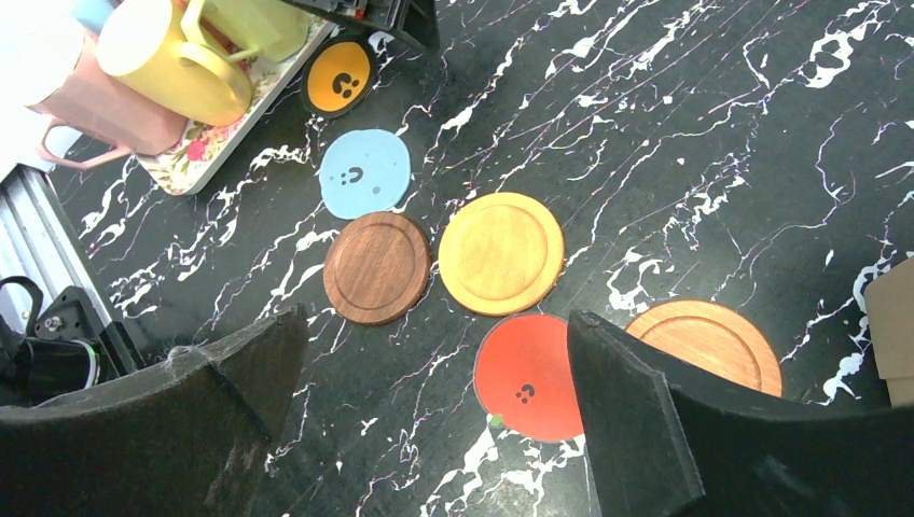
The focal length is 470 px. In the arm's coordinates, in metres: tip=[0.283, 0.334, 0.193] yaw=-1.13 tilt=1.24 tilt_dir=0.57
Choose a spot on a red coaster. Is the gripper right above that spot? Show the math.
Red coaster: pixel (522, 376)
Spot straight below the gripper: (533, 375)
Gap right in the image ≈ -0.007 m
Gap up in the image ≈ -0.001 m
Image right, in the arm's axes = (cos(yaw), sin(yaw)) = (cos(-1.13), sin(-1.13)) = (0.427, -0.904)
Image up, in the arm's axes = (-sin(yaw), cos(yaw)) = (0.904, 0.427)
Move = gap right × image right + gap up × image up = -0.007 × (0.427, -0.904) + (-0.001) × (0.904, 0.427) = (-0.004, 0.006) m
Target = tip + move = (0.283, 0.334) + (-0.004, 0.006) = (0.279, 0.340) m
Length of the move = √((-0.004)² + 0.006²) = 0.007 m
Lined up (within 0.02 m)? 0.007 < 0.02, so yes
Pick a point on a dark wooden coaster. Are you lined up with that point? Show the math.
Dark wooden coaster: pixel (378, 259)
Spot straight below the gripper: (533, 375)
Gap right in the image ≈ -0.112 m
Gap up in the image ≈ 0.091 m
Image right, in the arm's axes = (cos(yaw), sin(yaw)) = (cos(-1.13), sin(-1.13)) = (0.427, -0.904)
Image up, in the arm's axes = (-sin(yaw), cos(yaw)) = (0.904, 0.427)
Move = gap right × image right + gap up × image up = -0.112 × (0.427, -0.904) + 0.091 × (0.904, 0.427) = (0.034, 0.140) m
Target = tip + move = (0.283, 0.334) + (0.034, 0.140) = (0.317, 0.474) m
Length of the move = √(0.034² + 0.140²) = 0.144 m
Lined up (within 0.02 m)? 0.144 ≥ 0.02, so no
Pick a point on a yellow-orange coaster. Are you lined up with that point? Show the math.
Yellow-orange coaster: pixel (502, 241)
Spot straight below the gripper: (533, 375)
Gap right in the image ≈ -0.015 m
Gap up in the image ≈ 0.091 m
Image right, in the arm's axes = (cos(yaw), sin(yaw)) = (cos(-1.13), sin(-1.13)) = (0.427, -0.904)
Image up, in the arm's axes = (-sin(yaw), cos(yaw)) = (0.904, 0.427)
Move = gap right × image right + gap up × image up = -0.015 × (0.427, -0.904) + 0.091 × (0.904, 0.427) = (0.076, 0.052) m
Target = tip + move = (0.283, 0.334) + (0.076, 0.052) = (0.359, 0.386) m
Length of the move = √(0.076² + 0.052²) = 0.092 m
Lined up (within 0.02 m)? 0.092 ≥ 0.02, so no
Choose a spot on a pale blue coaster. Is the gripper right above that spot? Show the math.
Pale blue coaster: pixel (363, 175)
Spot straight below the gripper: (533, 375)
Gap right in the image ≈ -0.130 m
Gap up in the image ≈ 0.169 m
Image right, in the arm's axes = (cos(yaw), sin(yaw)) = (cos(-1.13), sin(-1.13)) = (0.427, -0.904)
Image up, in the arm's axes = (-sin(yaw), cos(yaw)) = (0.904, 0.427)
Move = gap right × image right + gap up × image up = -0.130 × (0.427, -0.904) + 0.169 × (0.904, 0.427) = (0.097, 0.190) m
Target = tip + move = (0.283, 0.334) + (0.097, 0.190) = (0.380, 0.524) m
Length of the move = √(0.097² + 0.190²) = 0.213 m
Lined up (within 0.02 m)? 0.213 ≥ 0.02, so no
